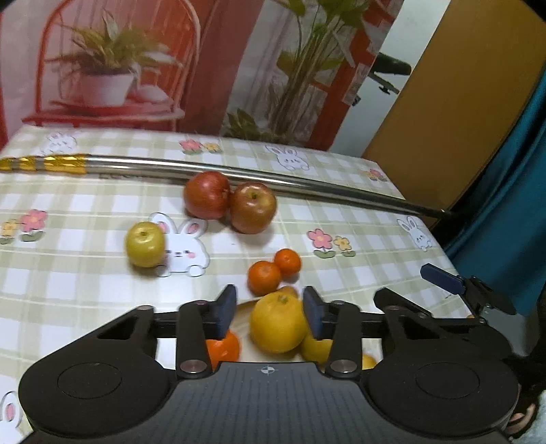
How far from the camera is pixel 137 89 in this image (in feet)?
1.591

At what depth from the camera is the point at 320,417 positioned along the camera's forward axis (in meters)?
0.042

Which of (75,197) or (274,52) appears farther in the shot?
(274,52)

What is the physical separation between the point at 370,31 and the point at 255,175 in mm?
591

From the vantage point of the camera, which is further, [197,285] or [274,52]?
[274,52]

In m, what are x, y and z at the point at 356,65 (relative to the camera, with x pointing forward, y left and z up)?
(0.600, -0.260, 0.480)

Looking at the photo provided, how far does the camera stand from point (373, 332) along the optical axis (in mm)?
86

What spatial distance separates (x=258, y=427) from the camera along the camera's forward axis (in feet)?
0.131

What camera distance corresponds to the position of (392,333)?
0.229ft

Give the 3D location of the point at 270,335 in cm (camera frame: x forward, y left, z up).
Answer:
(19.3, -0.2, -8.8)

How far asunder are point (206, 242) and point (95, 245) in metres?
0.135

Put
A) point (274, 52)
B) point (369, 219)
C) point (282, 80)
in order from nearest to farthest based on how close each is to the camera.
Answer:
point (369, 219)
point (274, 52)
point (282, 80)

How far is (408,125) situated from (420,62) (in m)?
0.190

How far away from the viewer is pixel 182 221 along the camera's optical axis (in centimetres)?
30.3

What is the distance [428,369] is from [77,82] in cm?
71.6

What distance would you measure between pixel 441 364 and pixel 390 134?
27.79 inches

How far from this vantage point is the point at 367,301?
317 millimetres

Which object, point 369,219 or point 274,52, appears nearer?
point 369,219

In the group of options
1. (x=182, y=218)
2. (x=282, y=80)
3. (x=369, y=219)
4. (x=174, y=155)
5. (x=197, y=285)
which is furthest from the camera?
(x=282, y=80)

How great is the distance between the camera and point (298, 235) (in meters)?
0.359

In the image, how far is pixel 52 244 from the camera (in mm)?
209

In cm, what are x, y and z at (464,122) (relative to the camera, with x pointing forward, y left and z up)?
(46.1, -50.9, 27.3)

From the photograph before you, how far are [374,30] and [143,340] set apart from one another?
0.827 m
